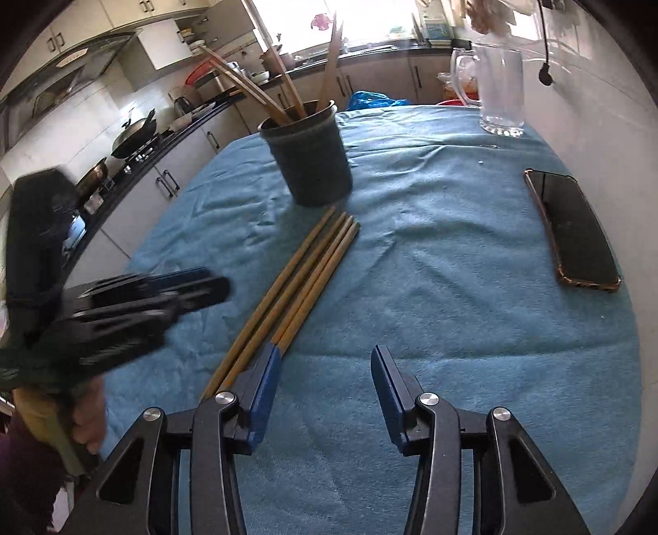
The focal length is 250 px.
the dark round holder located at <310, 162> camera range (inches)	8.9
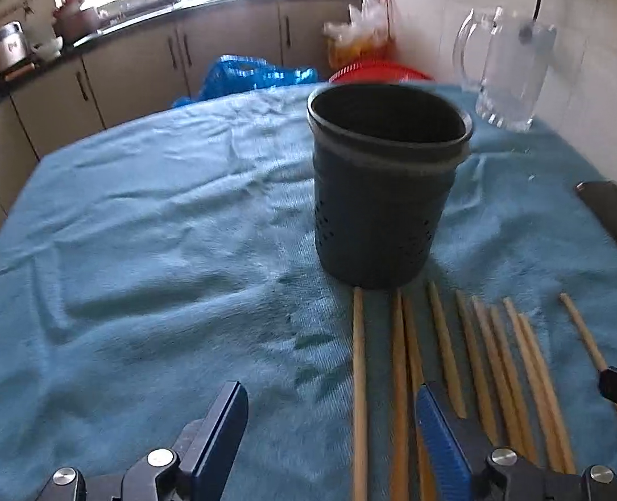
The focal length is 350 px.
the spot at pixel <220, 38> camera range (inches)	42.6
